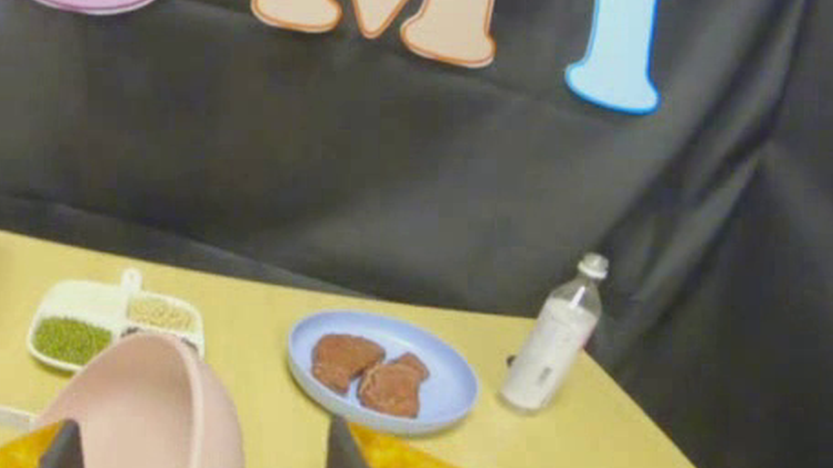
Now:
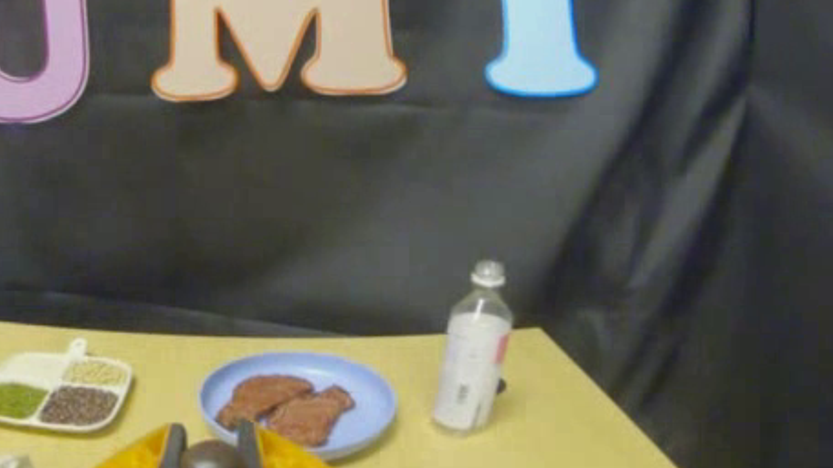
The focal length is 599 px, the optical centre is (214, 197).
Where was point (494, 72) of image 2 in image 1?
[572, 73]
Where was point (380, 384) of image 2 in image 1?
[455, 358]
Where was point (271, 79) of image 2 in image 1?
[372, 26]
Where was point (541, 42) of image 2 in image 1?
[619, 58]
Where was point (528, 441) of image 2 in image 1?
[580, 426]
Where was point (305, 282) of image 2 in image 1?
[345, 239]
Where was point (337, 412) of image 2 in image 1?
[418, 381]
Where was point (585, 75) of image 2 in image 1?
[648, 98]
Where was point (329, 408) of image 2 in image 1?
[411, 377]
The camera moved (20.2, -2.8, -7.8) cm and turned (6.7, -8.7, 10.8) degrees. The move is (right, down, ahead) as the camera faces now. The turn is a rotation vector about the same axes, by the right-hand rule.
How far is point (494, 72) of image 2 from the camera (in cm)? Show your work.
Same point in image 1: (572, 73)
Lens distortion: too large to triangulate
Depth ~ 78.6 cm
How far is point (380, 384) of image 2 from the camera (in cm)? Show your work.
Same point in image 1: (455, 358)
Lens distortion: too large to triangulate
Depth ~ 60.0 cm
